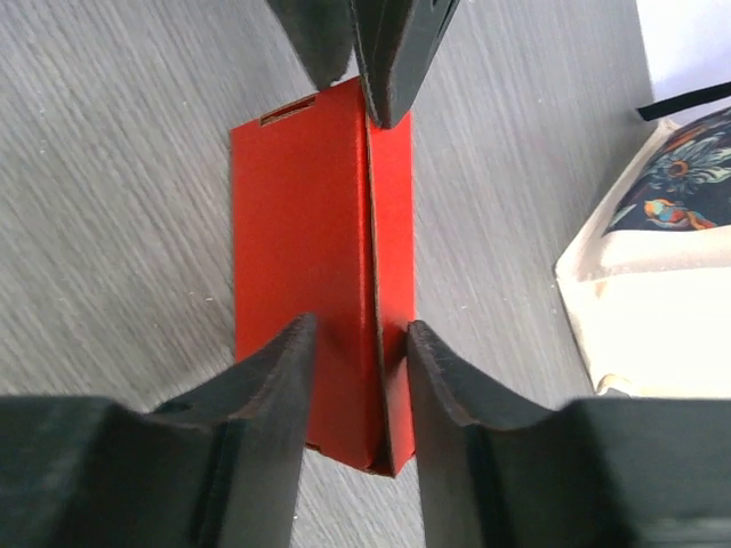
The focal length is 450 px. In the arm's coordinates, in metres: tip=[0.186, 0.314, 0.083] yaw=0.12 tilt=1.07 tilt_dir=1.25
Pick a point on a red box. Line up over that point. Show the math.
Red box: at (323, 204)
Where the gripper would land: (358, 327)
Error right in the image ≈ -0.012 m
Error up in the image ≈ 0.040 m
Image right, in the arm's axes = (cos(yaw), sin(yaw)) = (cos(0.12), sin(0.12)) = (0.993, 0.120)
Image up, in the arm's axes = (-sin(yaw), cos(yaw)) = (-0.120, 0.993)
Move = error right × image right + error up × image up = -0.012 × (0.993, 0.120) + 0.040 × (-0.120, 0.993) = (-0.017, 0.038) m
New position = tip + move = (0.186, 0.314) + (-0.017, 0.038) = (0.169, 0.352) m
Length of the move = √((-0.017)² + 0.038²) = 0.042 m
Already lined up (within 0.02 m)? 0.042 ≥ 0.02, so no
